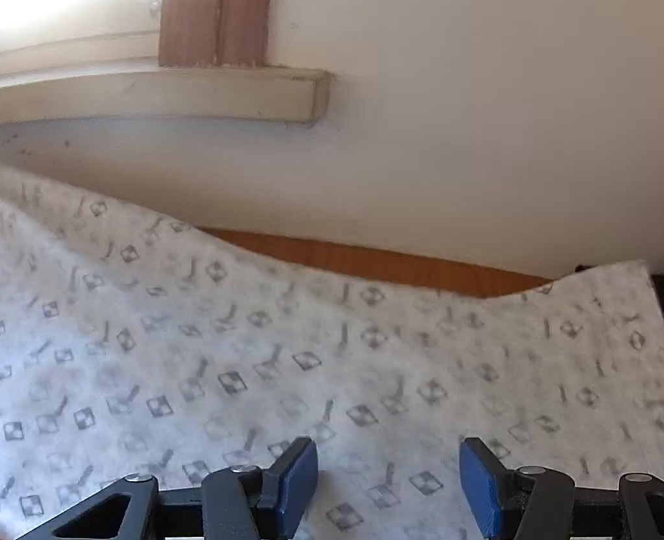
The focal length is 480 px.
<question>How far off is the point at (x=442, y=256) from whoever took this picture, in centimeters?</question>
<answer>32.9 cm</answer>
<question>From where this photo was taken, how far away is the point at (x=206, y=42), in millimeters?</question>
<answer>282 mm</answer>
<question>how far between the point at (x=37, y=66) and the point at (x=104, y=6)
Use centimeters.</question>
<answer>8.0 cm</answer>
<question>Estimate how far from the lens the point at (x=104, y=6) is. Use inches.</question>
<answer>12.4 in</answer>
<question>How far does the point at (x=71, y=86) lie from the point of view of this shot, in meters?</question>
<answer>0.325 m</answer>
